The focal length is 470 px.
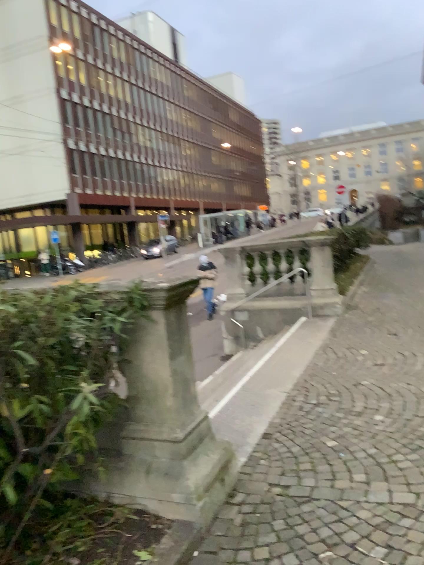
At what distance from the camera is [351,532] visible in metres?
2.49

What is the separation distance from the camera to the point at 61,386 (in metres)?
2.29

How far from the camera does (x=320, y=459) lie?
335 centimetres

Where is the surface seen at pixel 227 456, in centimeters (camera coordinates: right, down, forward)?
(11, 125, 323)

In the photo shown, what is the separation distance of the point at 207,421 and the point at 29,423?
128 centimetres

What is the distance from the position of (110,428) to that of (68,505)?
501 mm

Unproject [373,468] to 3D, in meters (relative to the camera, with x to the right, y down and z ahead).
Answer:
(1.10, 1.30, 3.17)

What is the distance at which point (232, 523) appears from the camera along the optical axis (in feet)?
8.93

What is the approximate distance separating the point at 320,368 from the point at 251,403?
37.3 inches

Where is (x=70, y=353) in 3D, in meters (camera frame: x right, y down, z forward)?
(-0.80, 0.44, 2.66)

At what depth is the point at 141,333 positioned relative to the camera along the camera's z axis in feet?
9.37

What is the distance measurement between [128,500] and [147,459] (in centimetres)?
27

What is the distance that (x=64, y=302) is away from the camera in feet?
8.55

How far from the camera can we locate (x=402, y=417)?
12.9 ft

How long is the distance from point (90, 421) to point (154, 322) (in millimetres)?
672

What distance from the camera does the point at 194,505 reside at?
2791 millimetres

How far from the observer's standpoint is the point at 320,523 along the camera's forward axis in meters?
2.60
